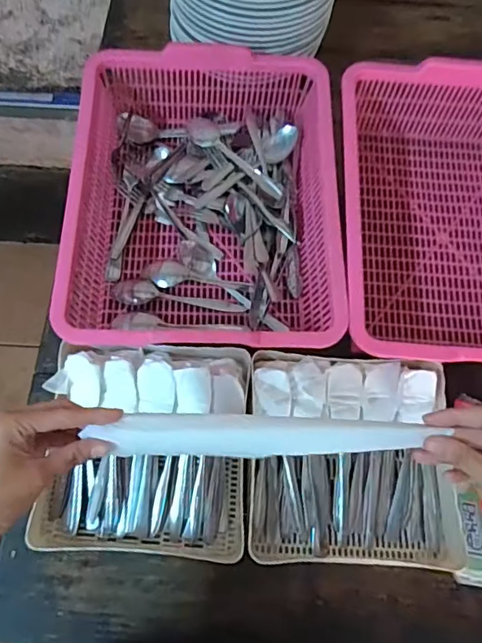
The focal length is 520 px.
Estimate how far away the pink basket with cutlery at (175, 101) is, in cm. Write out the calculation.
Edges: (198, 45), (198, 344)
True size ≈ 37.9 cm
Size in pixels = 344 − 45 = 299 px
Distance = focal length × true size / size in pixels = 520 × 37.9 / 299 = 65.9 cm
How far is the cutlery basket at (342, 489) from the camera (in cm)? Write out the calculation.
Edges: (353, 359), (353, 564)
True size ≈ 22.2 cm
Size in pixels = 564 − 359 = 205 px
Distance = focal length × true size / size in pixels = 520 × 22.2 / 205 = 56.3 cm
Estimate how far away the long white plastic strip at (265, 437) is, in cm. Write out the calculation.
Edges: (80, 434), (451, 434)
True size ≈ 26.9 cm
Size in pixels = 451 − 80 = 371 px
Distance = focal length × true size / size in pixels = 520 × 26.9 / 371 = 37.7 cm
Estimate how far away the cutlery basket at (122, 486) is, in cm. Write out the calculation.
Edges: (25, 525), (244, 524)
True size ≈ 23.5 cm
Size in pixels = √((244 − 25)² + (525 − 524)²) = 219 px
Distance = focal length × true size / size in pixels = 520 × 23.5 / 219 = 55.8 cm
